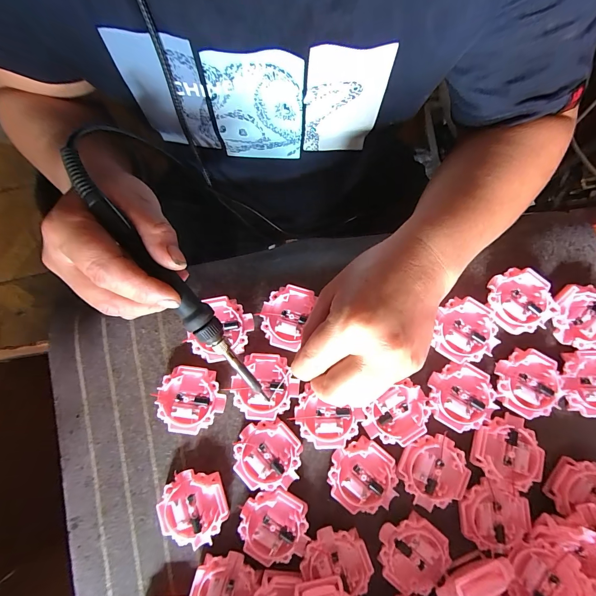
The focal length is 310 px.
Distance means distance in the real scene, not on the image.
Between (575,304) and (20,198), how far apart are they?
1446 millimetres

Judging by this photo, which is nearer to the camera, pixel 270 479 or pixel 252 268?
pixel 270 479

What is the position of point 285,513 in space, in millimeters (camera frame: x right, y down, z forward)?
(-10, 171, 249)

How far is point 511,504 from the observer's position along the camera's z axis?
248mm

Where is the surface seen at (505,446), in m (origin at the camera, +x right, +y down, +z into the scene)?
(0.165, 0.118, 0.248)

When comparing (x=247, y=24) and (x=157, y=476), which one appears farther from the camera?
(x=157, y=476)

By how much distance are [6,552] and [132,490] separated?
567 mm

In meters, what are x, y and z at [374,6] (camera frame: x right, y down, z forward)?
(0.048, -0.183, 0.195)

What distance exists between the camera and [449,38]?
214 millimetres

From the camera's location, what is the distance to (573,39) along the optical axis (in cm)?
21.7

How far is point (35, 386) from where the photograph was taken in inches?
26.82

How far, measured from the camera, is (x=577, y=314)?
0.858 feet

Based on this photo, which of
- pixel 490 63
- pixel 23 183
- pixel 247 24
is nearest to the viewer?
pixel 247 24

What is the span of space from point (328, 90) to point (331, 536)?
0.352 m

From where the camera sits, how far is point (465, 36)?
0.212m

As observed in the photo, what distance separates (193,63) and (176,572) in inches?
15.60

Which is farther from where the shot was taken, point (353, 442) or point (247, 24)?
point (353, 442)

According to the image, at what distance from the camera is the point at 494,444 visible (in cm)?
24.9

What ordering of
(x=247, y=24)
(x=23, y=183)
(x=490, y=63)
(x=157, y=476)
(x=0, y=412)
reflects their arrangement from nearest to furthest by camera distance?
(x=247, y=24) → (x=490, y=63) → (x=157, y=476) → (x=0, y=412) → (x=23, y=183)

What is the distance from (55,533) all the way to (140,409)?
0.635 m

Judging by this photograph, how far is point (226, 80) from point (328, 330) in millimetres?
213

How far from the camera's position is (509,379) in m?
0.255

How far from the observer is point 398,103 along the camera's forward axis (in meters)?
0.263
